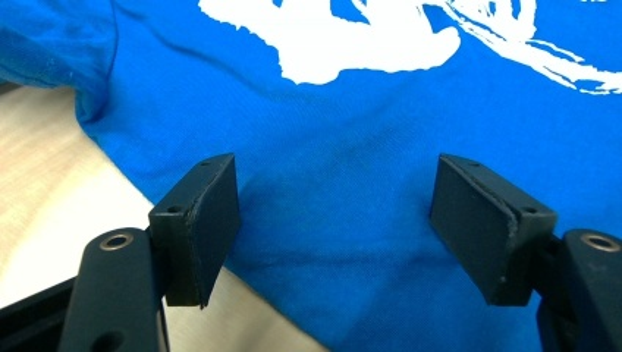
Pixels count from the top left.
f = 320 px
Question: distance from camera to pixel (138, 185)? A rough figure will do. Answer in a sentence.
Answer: The distance between the lens and pixel (138, 185) is 11cm.

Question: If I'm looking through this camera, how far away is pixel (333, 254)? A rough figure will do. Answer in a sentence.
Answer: Pixel (333, 254) sits 9cm from the camera.

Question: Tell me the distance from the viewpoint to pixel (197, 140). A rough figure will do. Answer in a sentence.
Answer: Pixel (197, 140) sits 10cm from the camera.

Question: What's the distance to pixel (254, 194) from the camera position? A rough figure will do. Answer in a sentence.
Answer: The depth of pixel (254, 194) is 10cm.

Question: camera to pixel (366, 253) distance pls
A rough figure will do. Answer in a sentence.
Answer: From where the picture was taken, pixel (366, 253) is about 9cm away.

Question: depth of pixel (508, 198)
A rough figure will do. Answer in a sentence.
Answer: Pixel (508, 198) has a depth from the camera of 7cm.

